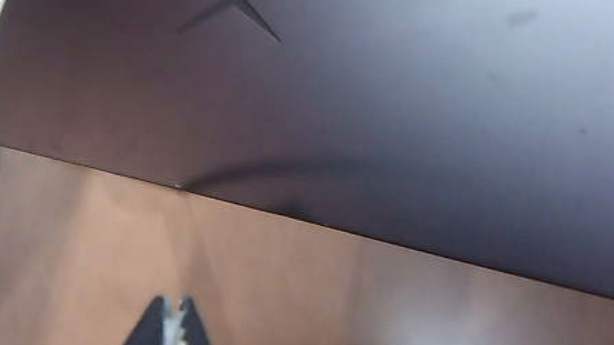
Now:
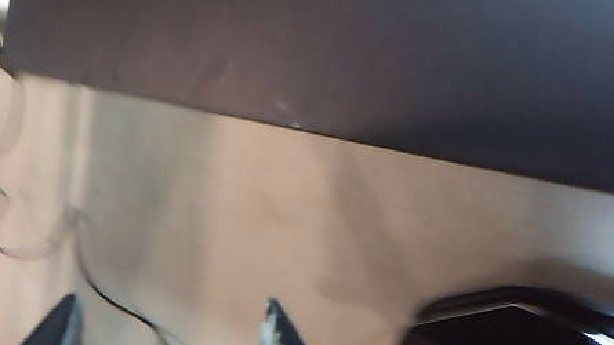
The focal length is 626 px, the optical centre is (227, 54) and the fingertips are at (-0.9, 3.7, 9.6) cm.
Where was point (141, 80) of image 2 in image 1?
[74, 151]
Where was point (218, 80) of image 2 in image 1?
[129, 155]
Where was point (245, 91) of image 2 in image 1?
[147, 163]
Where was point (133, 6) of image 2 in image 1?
[78, 101]
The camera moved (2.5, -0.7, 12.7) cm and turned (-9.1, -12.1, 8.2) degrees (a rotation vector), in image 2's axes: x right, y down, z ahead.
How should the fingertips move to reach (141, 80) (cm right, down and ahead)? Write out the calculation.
In image 1: (74, 151)
Lens distortion: small
Corrected for the turn = (74, 151) rotated by (9.1, 12.1, -8.2) degrees = (218, 60)
Shift in x = 218 - 141 = 77 px
Pixels from centre = 218 - 227 = -9 px
Depth = (focal length · move right - pixels from centre · move ahead) / shift = (626 · 2.5 - (-9) · 12.7) / 77 = (1565 - (-114.3)) / 77 = 1679.3 / 77 = 21.8 cm
Right of the camera = (x - centre x) · depth / focal length = (141 - 227) · 21.8 / 626 = -3.0 cm
Down from the camera = (y - centre y) · depth / focal length = (80 - 54) · 21.8 / 626 = 0.9 cm
Offset = (right, down, depth) - fingertips = (-3.0, 0.9, 21.8) - (-0.9, 3.7, 9.6) = (-2.1, -2.8, 12.2) cm
Between the fingers? no
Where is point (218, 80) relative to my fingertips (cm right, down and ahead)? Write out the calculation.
In image 1: (129, 155)
Lens distortion: small
Corrected for the turn = (129, 155) rotated by (9.1, 12.1, -8.2) degrees = (270, 57)
Shift in x = 270 - 218 = 52 px
Pixels from centre = 270 - 227 = 43 px
Depth = (focal length · move right - pixels from centre · move ahead) / shift = (626 · 2.5 - 43 · 12.7) / 52 = (1565 - 546.1) / 52 = 1018.9 / 52 = 19.6 cm
Right of the camera = (x - centre x) · depth / focal length = (218 - 227) · 19.6 / 626 = -0.3 cm
Down from the camera = (y - centre y) · depth / focal length = (80 - 54) · 19.6 / 626 = 0.8 cm
Offset = (right, down, depth) - fingertips = (-0.3, 0.8, 19.6) - (-0.9, 3.7, 9.6) = (0.6, -2.9, 10.0) cm
Between the fingers? no
